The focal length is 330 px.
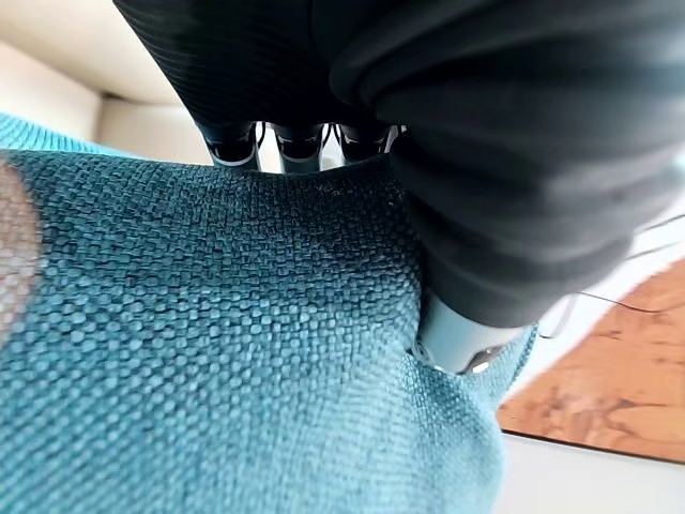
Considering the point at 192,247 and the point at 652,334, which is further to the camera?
the point at 652,334

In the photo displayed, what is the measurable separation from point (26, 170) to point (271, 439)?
8.5 cm

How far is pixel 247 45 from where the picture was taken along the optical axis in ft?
0.24

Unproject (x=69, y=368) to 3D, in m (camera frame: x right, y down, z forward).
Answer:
(-0.053, 0.017, 0.063)

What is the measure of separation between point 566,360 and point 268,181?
0.68m

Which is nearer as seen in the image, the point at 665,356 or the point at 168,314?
the point at 168,314

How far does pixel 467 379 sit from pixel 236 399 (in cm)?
7.3

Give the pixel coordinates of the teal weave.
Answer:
(214,374)

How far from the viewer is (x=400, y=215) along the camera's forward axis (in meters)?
0.09

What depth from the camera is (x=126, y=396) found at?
64 millimetres

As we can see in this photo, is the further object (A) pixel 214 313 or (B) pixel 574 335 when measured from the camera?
(B) pixel 574 335

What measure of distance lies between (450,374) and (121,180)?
0.343 feet

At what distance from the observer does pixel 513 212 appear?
5.5 cm

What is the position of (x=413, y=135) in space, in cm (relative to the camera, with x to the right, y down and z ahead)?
(1.2, -2.7, 6.5)

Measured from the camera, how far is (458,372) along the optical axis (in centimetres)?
9.6

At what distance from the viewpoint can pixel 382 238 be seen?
3.52 inches

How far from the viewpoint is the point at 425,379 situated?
0.10m

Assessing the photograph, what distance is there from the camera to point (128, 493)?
6.2cm
